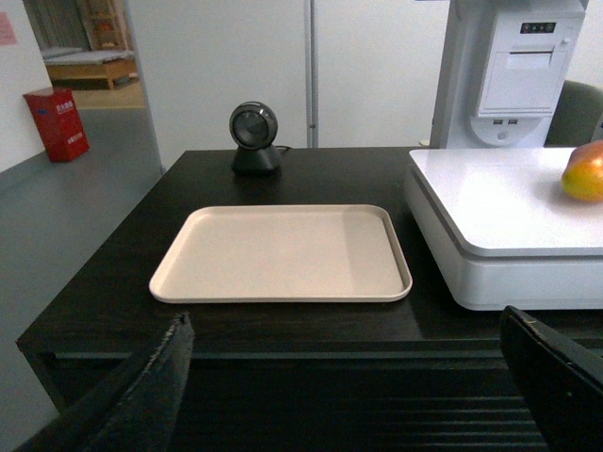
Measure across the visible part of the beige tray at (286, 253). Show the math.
Actual size ≈ 30.4 cm
Endpoints: (166, 254), (401, 253)
Size in pixels = √((401 − 166)² + (254 − 253)²) = 235 px
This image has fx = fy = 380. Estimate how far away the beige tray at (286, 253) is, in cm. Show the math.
Distance from the camera = focal length × actual size / size in pixels = 380 × 30.4 / 235 = 49.2 cm
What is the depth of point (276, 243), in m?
0.526
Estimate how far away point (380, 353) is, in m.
0.374
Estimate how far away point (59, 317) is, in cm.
41.2
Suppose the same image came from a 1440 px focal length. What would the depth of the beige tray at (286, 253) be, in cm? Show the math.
Distance from the camera = focal length × actual size / size in pixels = 1440 × 30.4 / 235 = 186.3 cm
